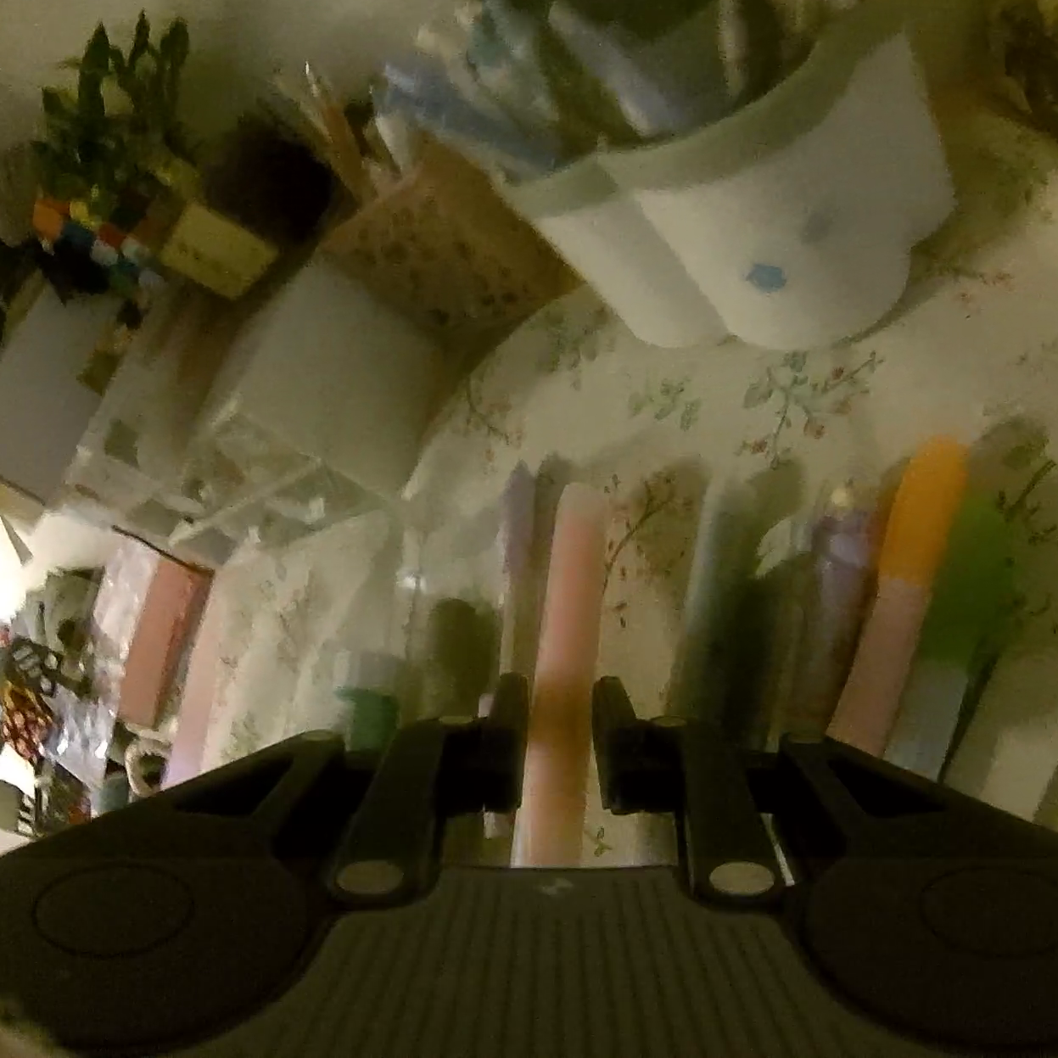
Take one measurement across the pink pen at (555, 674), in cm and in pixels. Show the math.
True size ≈ 1.3 cm
Edge pixels: (533, 673), (595, 678)
Size in pixels = √((595 − 533)² + (678 − 673)²) = 62 px
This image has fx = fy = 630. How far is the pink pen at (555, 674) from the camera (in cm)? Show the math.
Distance = focal length × true size / size in pixels = 630 × 1.3 / 62 = 13.2 cm
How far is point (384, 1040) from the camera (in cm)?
3.4
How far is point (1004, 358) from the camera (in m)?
0.14
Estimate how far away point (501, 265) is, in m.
0.27
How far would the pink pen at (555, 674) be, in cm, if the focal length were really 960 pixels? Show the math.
Distance = focal length × true size / size in pixels = 960 × 1.3 / 62 = 20.1 cm
